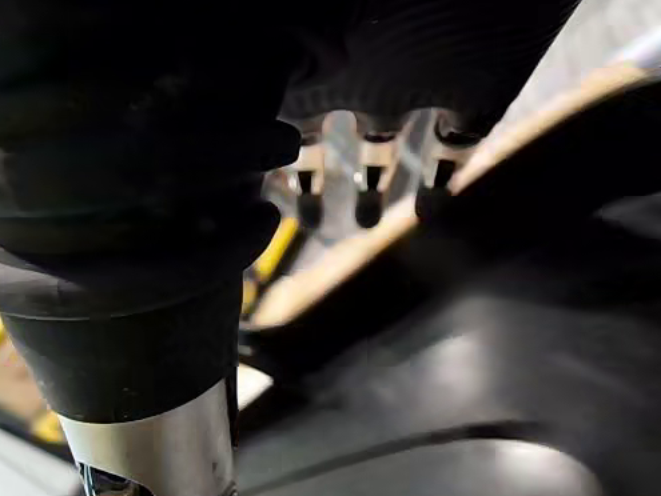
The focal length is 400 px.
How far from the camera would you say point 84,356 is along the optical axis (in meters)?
0.063

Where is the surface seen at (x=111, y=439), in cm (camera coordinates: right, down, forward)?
(-4.0, 3.5, 7.0)

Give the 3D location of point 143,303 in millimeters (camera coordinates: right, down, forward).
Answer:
(-27, 8, 58)

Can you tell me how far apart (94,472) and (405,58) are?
0.101 m

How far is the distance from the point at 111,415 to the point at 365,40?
0.080 metres

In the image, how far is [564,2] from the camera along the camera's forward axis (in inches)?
3.07

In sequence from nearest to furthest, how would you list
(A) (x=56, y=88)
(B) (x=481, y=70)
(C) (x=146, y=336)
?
1. (A) (x=56, y=88)
2. (C) (x=146, y=336)
3. (B) (x=481, y=70)

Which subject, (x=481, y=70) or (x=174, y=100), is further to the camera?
(x=481, y=70)

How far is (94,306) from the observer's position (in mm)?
56

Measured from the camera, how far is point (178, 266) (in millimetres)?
60

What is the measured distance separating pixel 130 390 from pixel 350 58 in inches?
2.80

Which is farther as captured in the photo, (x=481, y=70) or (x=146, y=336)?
(x=481, y=70)

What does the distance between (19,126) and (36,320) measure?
31 millimetres

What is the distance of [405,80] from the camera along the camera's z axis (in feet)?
0.294

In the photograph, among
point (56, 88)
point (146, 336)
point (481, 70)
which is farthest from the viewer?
point (481, 70)

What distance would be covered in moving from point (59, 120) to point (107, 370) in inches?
1.59

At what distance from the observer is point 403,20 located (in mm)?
72

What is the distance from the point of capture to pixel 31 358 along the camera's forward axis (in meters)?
0.067

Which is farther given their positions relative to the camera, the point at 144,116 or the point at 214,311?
the point at 214,311

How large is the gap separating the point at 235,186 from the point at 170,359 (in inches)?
1.24

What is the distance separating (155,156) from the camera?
0.166 feet

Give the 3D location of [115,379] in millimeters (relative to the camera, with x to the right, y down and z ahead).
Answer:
(-36, 22, 65)

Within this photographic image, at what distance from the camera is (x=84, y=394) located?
2.61 inches
